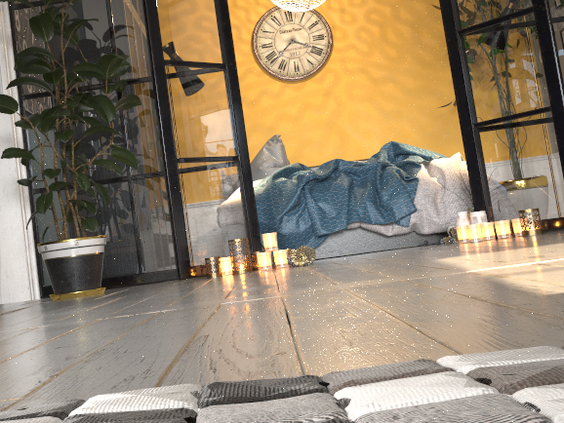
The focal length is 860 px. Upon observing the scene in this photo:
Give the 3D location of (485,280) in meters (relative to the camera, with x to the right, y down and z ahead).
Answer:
(0.43, 0.14, 1.89)

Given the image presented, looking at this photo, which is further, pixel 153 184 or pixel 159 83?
pixel 153 184

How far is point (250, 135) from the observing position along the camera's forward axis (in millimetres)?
7785

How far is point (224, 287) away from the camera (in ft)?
10.7

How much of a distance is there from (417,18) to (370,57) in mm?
558

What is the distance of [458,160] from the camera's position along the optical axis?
18.7 ft

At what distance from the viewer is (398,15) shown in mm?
7857

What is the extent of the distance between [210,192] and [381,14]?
3.67 m

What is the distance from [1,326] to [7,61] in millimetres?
2919

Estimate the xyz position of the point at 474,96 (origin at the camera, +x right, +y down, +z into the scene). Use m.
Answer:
(1.11, -0.67, 5.09)

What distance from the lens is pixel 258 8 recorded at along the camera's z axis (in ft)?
25.7

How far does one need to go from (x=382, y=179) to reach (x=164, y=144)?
1.63m

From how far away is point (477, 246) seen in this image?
419cm

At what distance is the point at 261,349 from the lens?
1142 mm

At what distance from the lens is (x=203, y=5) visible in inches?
197

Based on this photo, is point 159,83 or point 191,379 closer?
point 191,379

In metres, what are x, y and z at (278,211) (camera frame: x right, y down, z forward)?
(-0.02, 0.00, 5.48)

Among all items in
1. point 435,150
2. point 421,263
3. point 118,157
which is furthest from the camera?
point 435,150

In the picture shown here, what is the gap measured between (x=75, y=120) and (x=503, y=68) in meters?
2.40

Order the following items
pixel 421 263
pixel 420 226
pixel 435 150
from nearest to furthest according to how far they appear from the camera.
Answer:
pixel 421 263
pixel 420 226
pixel 435 150

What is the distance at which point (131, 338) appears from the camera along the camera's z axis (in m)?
1.53

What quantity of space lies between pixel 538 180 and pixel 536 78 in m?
0.56

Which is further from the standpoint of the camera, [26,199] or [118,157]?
[26,199]
